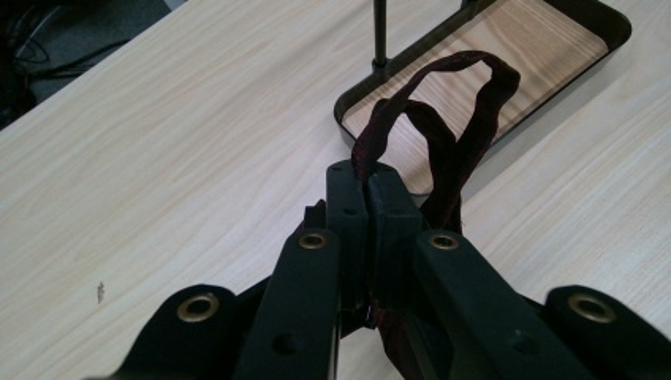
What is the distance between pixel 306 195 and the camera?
0.263m

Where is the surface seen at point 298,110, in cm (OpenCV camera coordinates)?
(-3.2, -6.8, 29.1)

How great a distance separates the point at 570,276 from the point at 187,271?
26.3cm

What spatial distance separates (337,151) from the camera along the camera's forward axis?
271 millimetres

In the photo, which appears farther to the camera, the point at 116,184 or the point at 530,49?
the point at 116,184

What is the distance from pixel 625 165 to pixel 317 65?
0.801 ft

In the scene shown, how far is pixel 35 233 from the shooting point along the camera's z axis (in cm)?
29.2

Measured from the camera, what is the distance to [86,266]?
0.273m

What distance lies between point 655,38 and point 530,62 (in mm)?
96

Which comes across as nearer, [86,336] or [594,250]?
[594,250]

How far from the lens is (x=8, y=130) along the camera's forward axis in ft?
1.119

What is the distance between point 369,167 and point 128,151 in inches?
11.02

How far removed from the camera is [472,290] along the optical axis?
61mm

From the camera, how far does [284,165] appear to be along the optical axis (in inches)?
10.82

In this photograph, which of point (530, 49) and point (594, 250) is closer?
point (594, 250)

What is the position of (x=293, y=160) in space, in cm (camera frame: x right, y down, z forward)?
(-3.4, -2.4, 27.5)

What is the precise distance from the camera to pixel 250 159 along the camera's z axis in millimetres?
282

